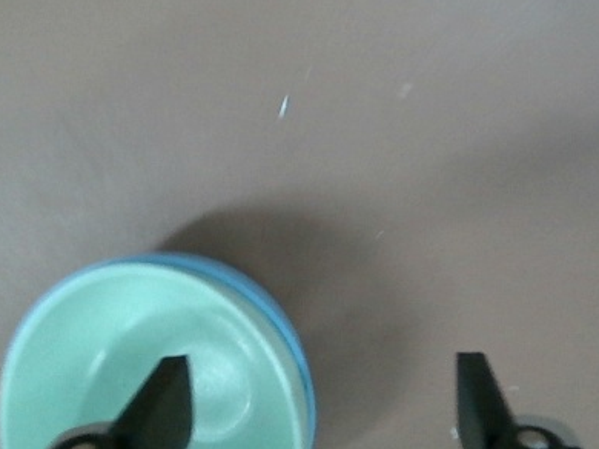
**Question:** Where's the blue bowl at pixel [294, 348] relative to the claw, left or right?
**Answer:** left

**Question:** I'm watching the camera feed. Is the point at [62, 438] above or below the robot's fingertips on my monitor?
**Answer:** below

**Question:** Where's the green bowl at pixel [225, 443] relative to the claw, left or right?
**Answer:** left

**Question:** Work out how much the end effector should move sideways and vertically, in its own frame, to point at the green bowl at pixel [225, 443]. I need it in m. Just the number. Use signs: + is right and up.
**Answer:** [-0.054, -0.087]

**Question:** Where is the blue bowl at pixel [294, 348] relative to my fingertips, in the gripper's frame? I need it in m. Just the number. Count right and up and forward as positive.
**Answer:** [-0.018, -0.030, 0.084]

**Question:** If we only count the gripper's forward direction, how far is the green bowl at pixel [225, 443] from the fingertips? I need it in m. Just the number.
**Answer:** 0.107

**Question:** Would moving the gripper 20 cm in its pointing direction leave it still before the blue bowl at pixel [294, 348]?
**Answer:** no

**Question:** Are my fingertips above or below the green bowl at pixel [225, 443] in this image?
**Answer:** above

